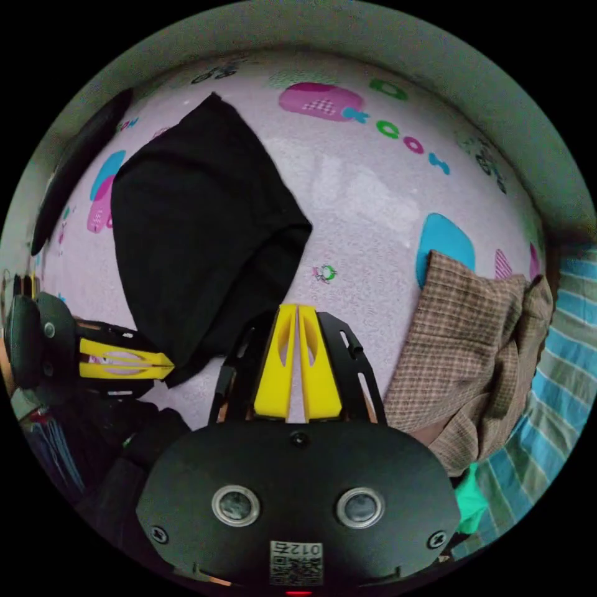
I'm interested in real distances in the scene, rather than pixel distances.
* **Euclidean the spot at pixel (316, 279)–the spot at pixel (264, 211):** 9.3 cm.
* **Euclidean the spot at pixel (249, 165)–the spot at pixel (214, 178):** 4.4 cm.
* **Euclidean the spot at pixel (208, 331)–the spot at pixel (401, 361):** 24.0 cm.
* **the spot at pixel (249, 165) distance from viewpoint:** 16.3 cm.
